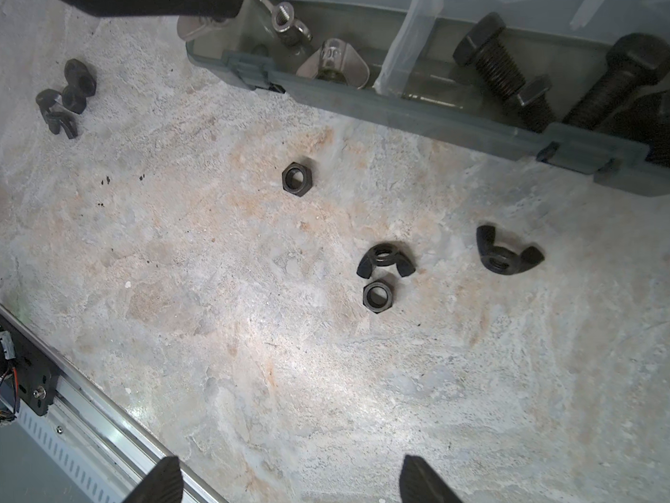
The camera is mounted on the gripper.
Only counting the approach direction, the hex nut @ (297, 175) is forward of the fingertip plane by 0.200 m.
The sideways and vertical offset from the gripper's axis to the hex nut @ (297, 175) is 0.008 m to the right and 0.051 m up.
